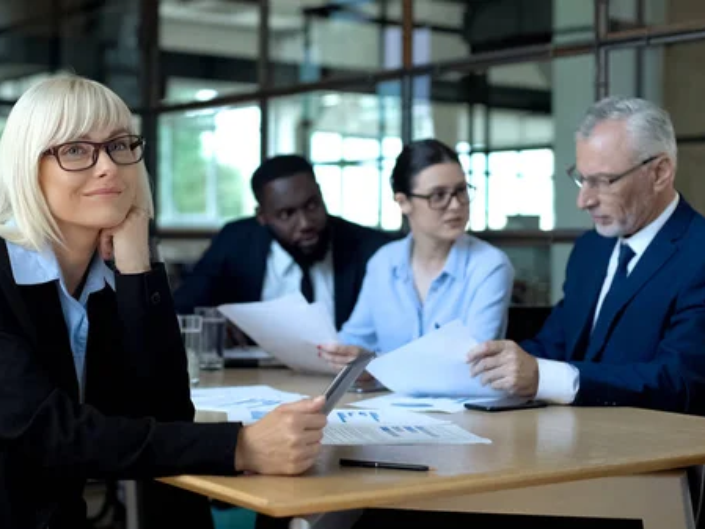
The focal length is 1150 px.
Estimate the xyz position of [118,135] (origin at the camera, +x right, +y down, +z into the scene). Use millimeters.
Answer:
(-385, -212, 1873)

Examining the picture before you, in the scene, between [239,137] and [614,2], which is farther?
[239,137]

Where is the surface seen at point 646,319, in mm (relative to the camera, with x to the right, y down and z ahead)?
(632, 118, 2498)

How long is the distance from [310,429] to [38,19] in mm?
6190

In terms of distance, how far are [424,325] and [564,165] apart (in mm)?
866

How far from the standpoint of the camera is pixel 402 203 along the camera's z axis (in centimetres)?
314

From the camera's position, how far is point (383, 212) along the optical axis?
162 inches

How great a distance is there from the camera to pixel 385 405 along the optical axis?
2.32 meters

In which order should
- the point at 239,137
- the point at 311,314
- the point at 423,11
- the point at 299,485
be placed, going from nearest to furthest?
the point at 299,485 → the point at 311,314 → the point at 423,11 → the point at 239,137

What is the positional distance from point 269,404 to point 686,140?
3.03 metres

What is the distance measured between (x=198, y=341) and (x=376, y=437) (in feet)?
3.54

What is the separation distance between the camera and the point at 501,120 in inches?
173

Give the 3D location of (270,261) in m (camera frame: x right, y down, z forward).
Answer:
(-0.27, -0.01, 3.77)

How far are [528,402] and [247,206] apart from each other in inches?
124

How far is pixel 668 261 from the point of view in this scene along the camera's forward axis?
2504 mm

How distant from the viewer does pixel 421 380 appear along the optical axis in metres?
2.40

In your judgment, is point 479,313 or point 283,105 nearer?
point 479,313

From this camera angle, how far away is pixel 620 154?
8.71 ft

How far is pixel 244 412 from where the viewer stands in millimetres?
2208

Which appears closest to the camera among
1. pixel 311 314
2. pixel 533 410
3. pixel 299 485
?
pixel 299 485

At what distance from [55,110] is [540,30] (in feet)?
7.89

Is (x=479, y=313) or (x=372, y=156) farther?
(x=372, y=156)

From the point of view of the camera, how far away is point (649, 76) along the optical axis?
448cm
